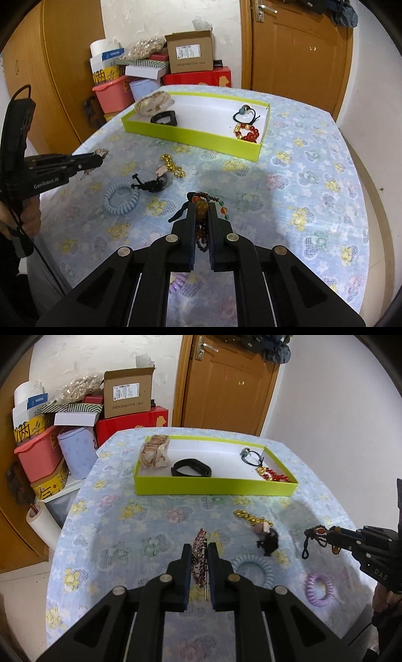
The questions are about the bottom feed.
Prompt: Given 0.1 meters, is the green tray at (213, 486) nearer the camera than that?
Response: Nope.

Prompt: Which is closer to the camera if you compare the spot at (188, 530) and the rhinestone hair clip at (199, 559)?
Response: The rhinestone hair clip at (199, 559).

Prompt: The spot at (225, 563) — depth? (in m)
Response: About 0.091 meters.

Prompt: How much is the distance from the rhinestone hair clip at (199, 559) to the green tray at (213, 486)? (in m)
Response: About 0.122 meters.

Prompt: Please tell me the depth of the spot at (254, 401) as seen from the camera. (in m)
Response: About 1.025 meters.

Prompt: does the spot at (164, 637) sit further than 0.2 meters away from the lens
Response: Nope.

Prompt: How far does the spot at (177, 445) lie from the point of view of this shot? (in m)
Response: About 0.308 meters.

